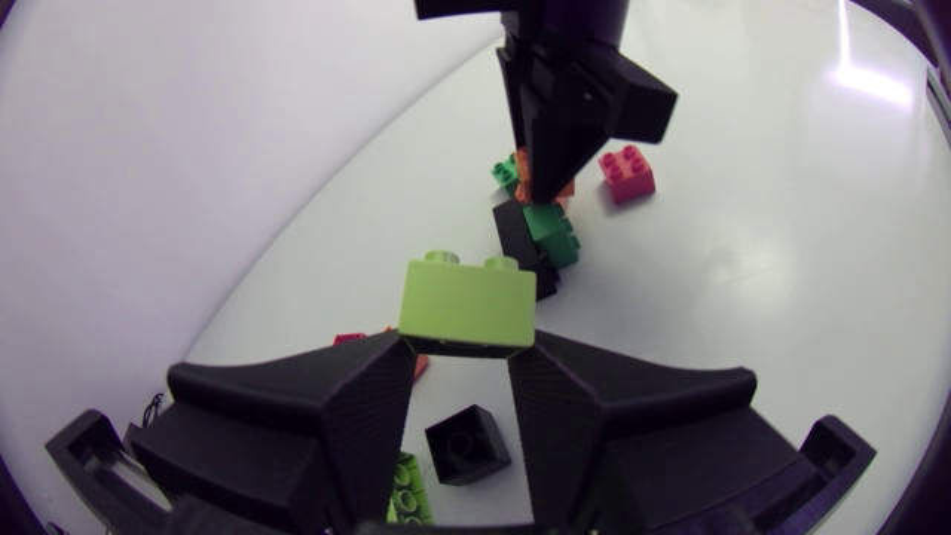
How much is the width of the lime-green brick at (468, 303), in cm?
Approx. 2 centimetres
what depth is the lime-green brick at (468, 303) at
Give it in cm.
Approx. 8 centimetres
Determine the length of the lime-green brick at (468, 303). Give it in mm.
Approx. 33 millimetres
